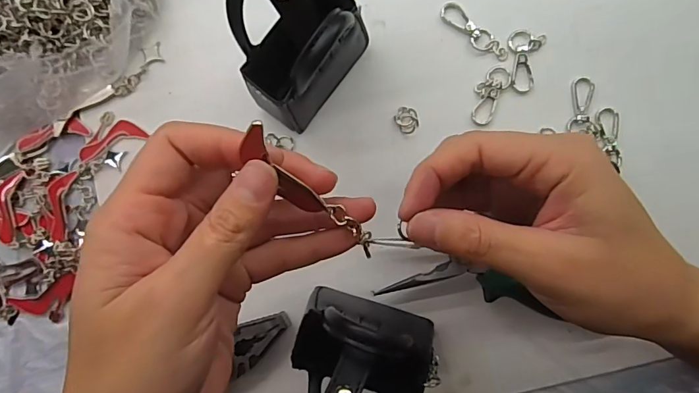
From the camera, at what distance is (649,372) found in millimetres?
271

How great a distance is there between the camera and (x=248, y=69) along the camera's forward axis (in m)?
0.239

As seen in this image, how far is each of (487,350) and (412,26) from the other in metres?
0.212

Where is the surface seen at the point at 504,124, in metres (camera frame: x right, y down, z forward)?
(0.099, -0.046, 0.284)

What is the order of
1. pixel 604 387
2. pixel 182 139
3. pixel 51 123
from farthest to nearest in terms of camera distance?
pixel 51 123 → pixel 604 387 → pixel 182 139

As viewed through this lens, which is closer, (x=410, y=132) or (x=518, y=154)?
(x=518, y=154)

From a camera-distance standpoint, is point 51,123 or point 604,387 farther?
point 51,123

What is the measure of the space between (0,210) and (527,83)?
0.350 m

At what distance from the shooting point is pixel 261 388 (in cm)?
28.5

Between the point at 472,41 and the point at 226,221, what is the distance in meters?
0.205

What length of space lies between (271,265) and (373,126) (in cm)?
13.4

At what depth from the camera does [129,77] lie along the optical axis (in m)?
0.303

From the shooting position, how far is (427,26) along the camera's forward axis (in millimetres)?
292

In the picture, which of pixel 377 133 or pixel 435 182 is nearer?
pixel 435 182

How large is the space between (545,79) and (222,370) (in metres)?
0.249

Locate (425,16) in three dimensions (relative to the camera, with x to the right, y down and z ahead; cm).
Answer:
(5.0, -11.7, 29.2)

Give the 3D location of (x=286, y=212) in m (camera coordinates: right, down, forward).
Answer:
(-0.027, 0.007, 0.196)

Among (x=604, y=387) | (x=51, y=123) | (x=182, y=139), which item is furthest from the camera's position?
(x=51, y=123)

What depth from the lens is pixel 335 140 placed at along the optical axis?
0.297 metres

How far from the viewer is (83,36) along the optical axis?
0.947ft

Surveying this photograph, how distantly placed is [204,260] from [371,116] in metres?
0.172

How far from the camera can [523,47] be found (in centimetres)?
28.4

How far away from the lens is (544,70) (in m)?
0.284
